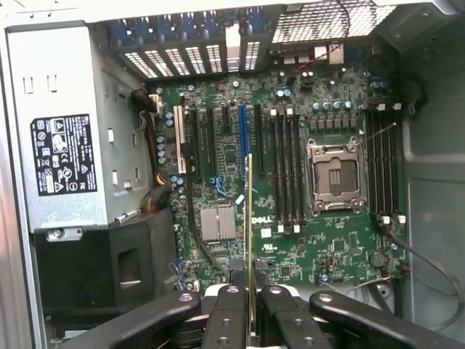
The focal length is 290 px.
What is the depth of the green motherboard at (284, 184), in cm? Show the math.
True span ~ 28.9 cm
Opposite edges: (271, 68), (296, 286)
Apparent span = sqrt((296 - 271)**2 + (286 - 68)**2) = 219 px
Depth = focal length * true span / apparent span = 290 * 28.9 / 219 = 38.3 cm
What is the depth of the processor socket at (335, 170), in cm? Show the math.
True span ~ 8.3 cm
Opposite edges: (334, 145), (337, 209)
Apparent span = sqrt((337 - 334)**2 + (209 - 145)**2) = 64 px
Depth = focal length * true span / apparent span = 290 * 8.3 / 64 = 37.6 cm
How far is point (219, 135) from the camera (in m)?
0.376
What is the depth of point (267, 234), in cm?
38.0
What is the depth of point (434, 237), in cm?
32.7
